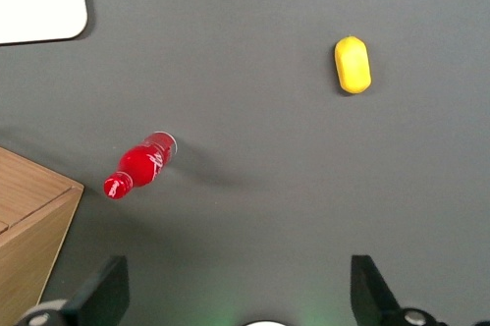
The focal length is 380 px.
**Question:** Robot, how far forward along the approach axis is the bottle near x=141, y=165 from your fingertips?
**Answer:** The bottle near x=141, y=165 is 33.2 cm ahead.

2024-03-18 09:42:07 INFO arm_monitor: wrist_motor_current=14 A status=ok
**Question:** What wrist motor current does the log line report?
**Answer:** The log line reports a wrist motor current of 14 A.

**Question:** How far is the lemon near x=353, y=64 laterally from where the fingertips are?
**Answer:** Looks like 14.1 cm right.

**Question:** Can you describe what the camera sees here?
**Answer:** A plain grey surface is seen from above, with a small red bottle with white markings and a yellow rounded object lying on it. Part of a wooden item shows at the left edge, and the corner of something white is at the top left. Two dark gripper fingers reach in from the bottom of the picture.

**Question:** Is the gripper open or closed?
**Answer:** The gripper is open, with its fingers spread well apart.

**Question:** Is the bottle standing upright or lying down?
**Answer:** It is lying on its side.

